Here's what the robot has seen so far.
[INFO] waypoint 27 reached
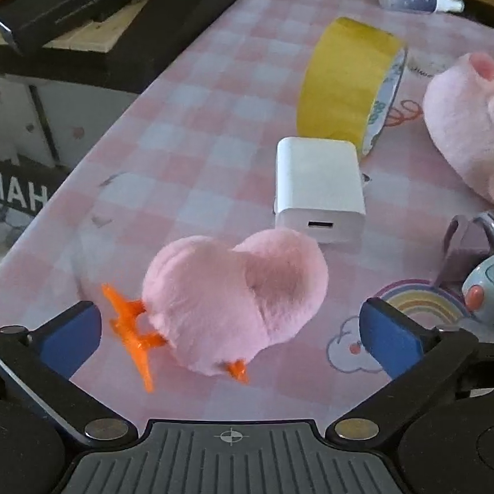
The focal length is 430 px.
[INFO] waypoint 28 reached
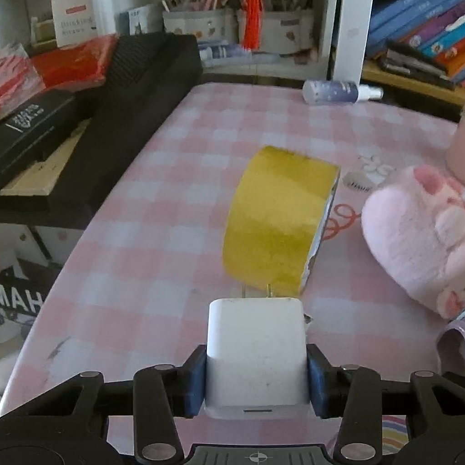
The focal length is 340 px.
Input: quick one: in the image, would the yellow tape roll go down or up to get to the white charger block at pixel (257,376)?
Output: down
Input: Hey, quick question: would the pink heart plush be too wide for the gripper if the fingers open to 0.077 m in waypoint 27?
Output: no
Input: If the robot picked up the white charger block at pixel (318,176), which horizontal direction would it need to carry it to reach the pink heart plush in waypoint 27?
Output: left
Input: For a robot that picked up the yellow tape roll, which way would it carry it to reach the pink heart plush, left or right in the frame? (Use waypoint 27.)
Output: left
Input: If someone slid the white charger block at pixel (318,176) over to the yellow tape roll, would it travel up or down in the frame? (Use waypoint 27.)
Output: up
